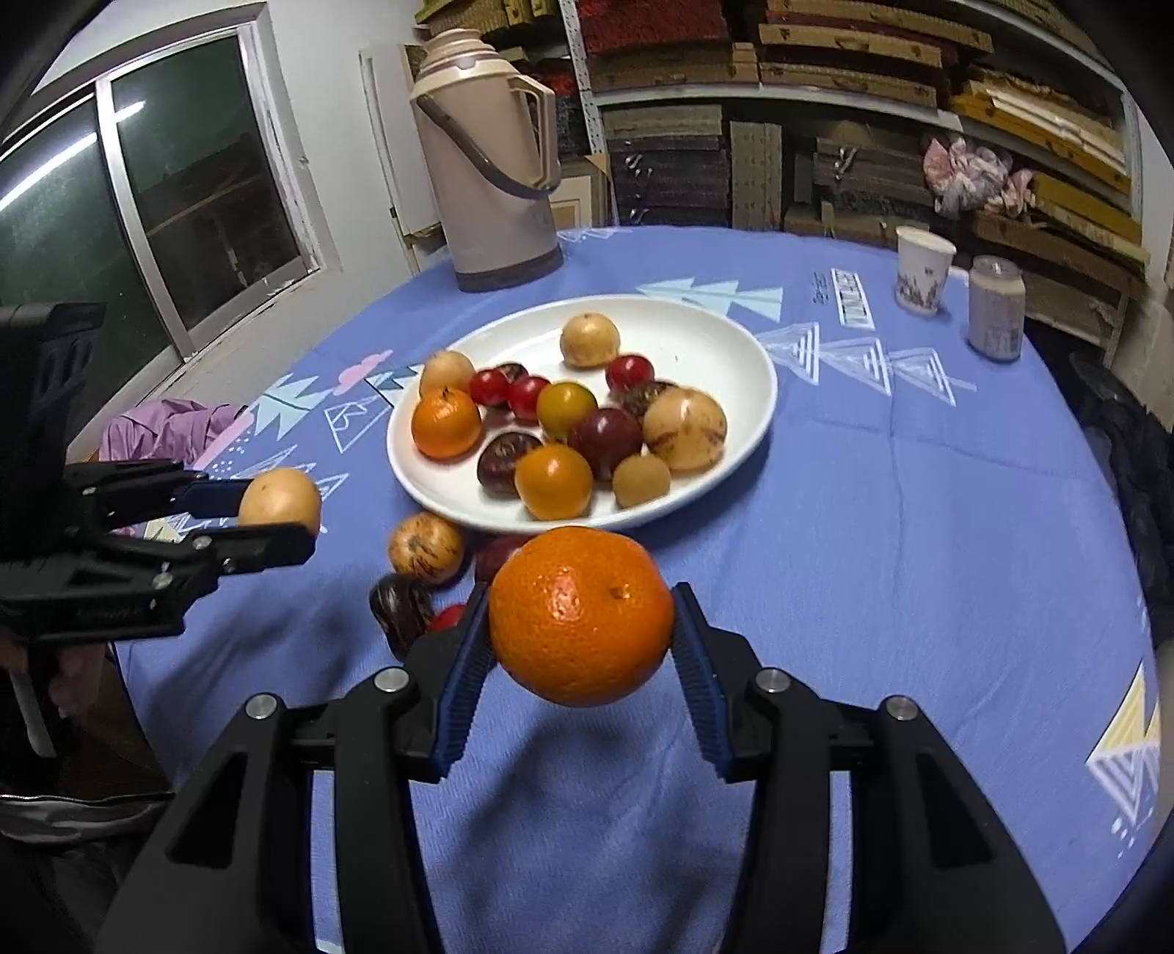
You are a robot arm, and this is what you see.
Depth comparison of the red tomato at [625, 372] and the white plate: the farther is the white plate.
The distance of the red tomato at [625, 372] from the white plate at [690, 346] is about 8.1 cm.
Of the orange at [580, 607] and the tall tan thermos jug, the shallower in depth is the orange.
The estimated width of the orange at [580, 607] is 4.5 cm.
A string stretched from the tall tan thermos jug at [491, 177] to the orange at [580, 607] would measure 52.6 cm.
